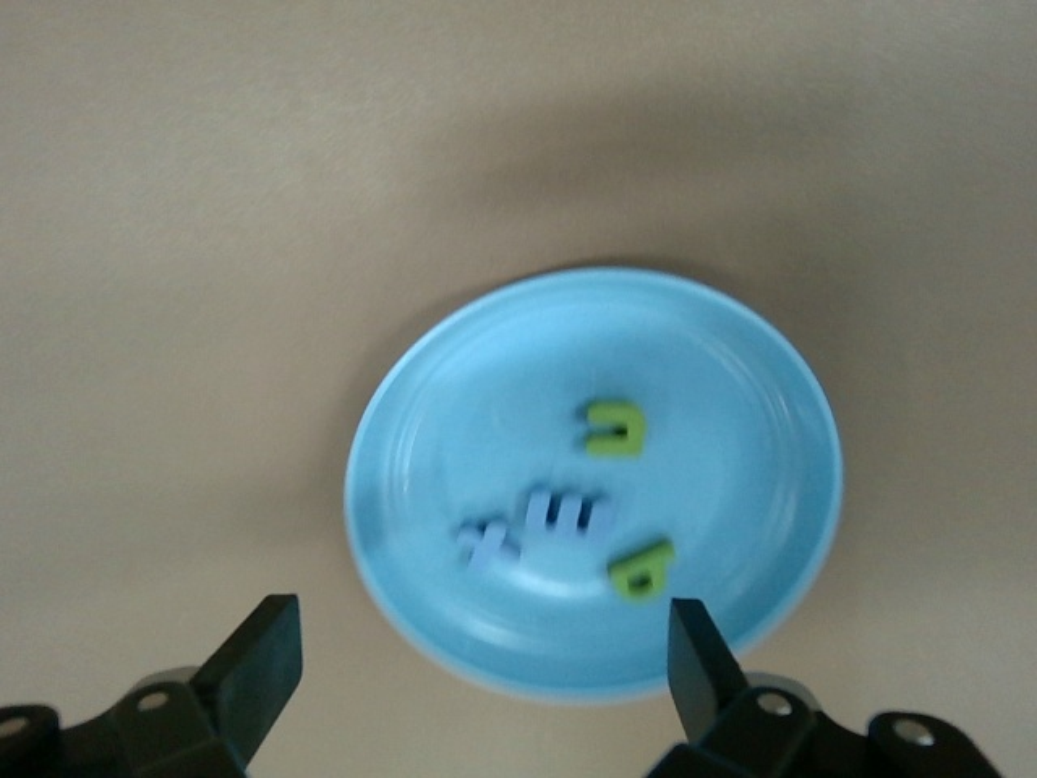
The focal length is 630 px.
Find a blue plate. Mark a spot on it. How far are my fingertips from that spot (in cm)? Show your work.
Where the fingertips would meet: pixel (484, 633), depth ~ 16.4 cm
Blue plate: pixel (473, 428), depth ~ 26.5 cm
Ahead = object depth - fingertip depth = 26.5 - 16.4 = 10.1 cm
Right of the fingertips ~ -1.1 cm
Down from the fingertips ~ -4.8 cm
Total distance = sqrt(ahead**2 + right**2 + down**2) = sqrt(10.1**2 + (-1.1)**2 + (-4.8)**2) = 11.2 cm
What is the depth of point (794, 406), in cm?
24.8
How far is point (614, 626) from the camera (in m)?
0.300
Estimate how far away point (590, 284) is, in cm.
22.6
